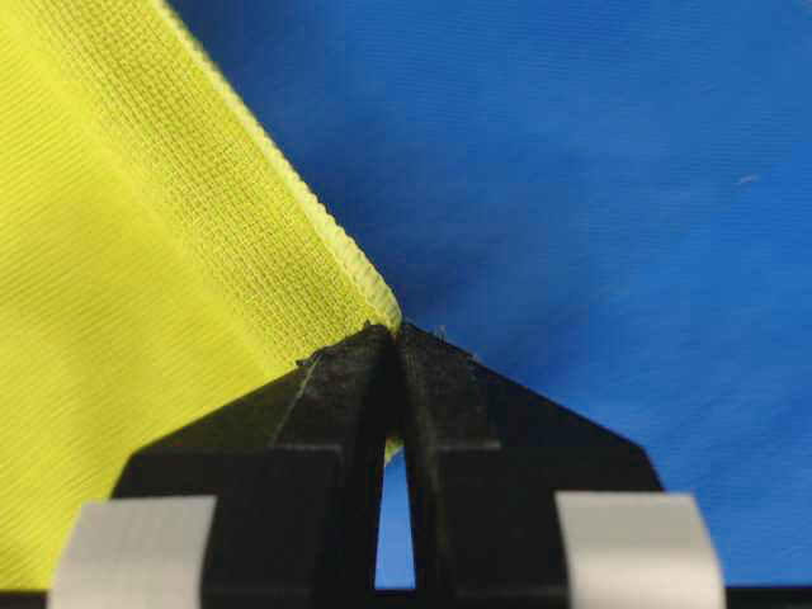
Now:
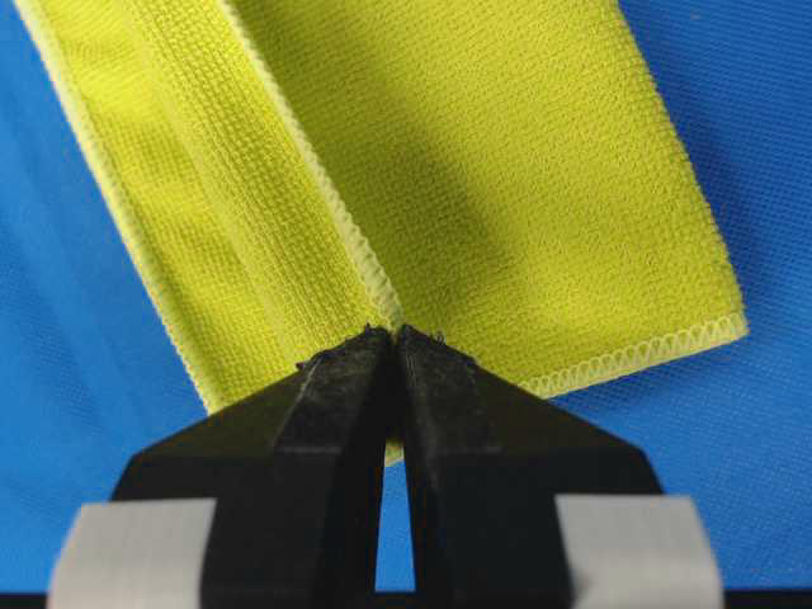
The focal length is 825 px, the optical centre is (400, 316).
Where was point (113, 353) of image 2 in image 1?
out of view
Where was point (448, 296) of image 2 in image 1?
out of view
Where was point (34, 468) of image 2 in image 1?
out of view
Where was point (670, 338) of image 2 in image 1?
out of view
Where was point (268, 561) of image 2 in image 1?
on the gripper
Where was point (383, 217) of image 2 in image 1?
out of view
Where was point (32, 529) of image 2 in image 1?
out of view
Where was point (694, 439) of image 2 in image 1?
out of view
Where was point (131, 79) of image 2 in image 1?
out of view
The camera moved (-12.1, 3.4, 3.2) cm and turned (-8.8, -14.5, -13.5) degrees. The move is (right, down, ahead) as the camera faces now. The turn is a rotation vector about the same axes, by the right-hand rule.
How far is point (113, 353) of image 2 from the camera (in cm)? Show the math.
Same point in image 1: out of view, so can't triangulate
Estimated depth ≈ 22.2 cm
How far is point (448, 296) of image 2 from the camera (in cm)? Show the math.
Same point in image 1: out of view, so can't triangulate
Estimated depth ≈ 17.6 cm
